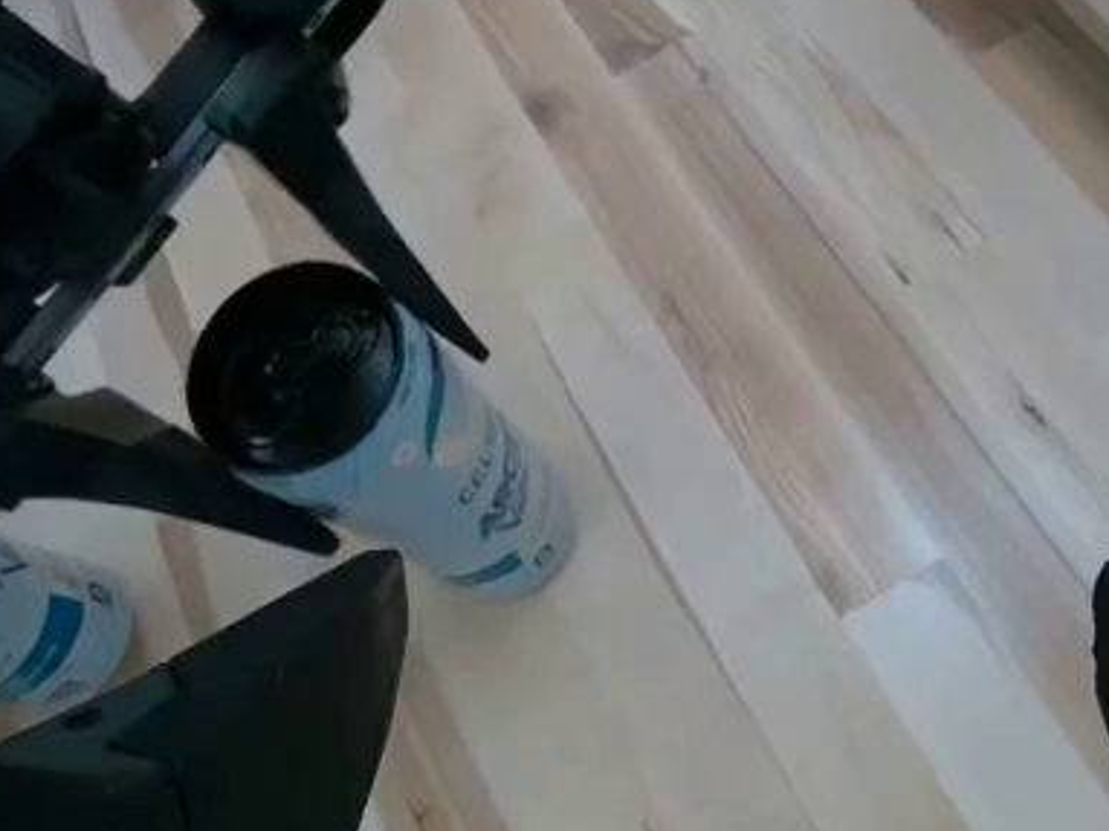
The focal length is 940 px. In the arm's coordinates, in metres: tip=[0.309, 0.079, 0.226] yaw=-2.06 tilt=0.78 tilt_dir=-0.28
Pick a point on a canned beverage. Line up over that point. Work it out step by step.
Canned beverage: at (340, 409)
Going straight down, the gripper lands at: (833, 752)
Error right in the picture: about -0.103 m
Error up in the picture: about 0.064 m
Picture right, in the arm's axes = (cos(yaw), sin(yaw)) = (cos(-2.06), sin(-2.06)) = (-0.470, -0.883)
Picture up, in the arm's axes = (-sin(yaw), cos(yaw)) = (0.883, -0.470)
Move = error right * picture right + error up * picture up = -0.103 * (-0.470, -0.883) + 0.064 * (0.883, -0.470) = (0.105, 0.061) m
Goal = tip + move = (0.309, 0.079) + (0.105, 0.061) = (0.414, 0.140) m
Length of the move = sqrt(0.105^2 + 0.061^2) = 0.121 m
Lined up before the move (within 0.02 m)? 0.121 >= 0.02, so no
